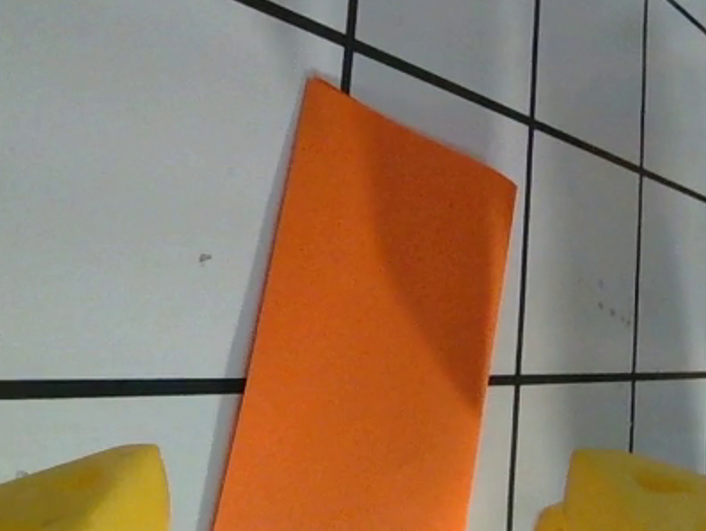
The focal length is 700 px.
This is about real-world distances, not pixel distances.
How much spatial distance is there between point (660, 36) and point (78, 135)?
0.319 metres

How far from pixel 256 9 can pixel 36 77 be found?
0.205ft

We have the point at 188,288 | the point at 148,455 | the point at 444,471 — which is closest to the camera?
the point at 148,455

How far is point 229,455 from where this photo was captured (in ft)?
0.587

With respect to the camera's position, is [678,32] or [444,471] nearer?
[444,471]

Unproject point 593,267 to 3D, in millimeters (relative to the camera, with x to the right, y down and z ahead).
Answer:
(106, 1, 309)

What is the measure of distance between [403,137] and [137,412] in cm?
11.6

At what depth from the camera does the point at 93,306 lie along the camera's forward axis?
0.154 metres

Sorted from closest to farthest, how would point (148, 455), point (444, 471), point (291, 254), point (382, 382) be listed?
point (148, 455) < point (291, 254) < point (382, 382) < point (444, 471)

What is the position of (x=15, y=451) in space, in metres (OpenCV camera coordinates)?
(-0.068, 0.038, 0.143)

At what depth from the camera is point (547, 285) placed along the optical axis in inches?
11.15

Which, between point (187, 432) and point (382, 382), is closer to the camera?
point (187, 432)

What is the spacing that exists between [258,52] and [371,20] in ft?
0.152

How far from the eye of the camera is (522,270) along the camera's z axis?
27.1cm

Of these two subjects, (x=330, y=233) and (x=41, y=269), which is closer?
(x=41, y=269)

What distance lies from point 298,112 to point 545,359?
0.495 feet

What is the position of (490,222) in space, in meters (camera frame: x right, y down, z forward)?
(0.050, -0.016, 0.254)

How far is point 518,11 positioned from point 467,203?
8.4 centimetres

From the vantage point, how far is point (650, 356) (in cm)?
35.0

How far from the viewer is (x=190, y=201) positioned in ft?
0.558

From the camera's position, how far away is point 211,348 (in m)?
0.175

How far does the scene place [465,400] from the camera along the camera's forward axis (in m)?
0.245

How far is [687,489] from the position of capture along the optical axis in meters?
0.079
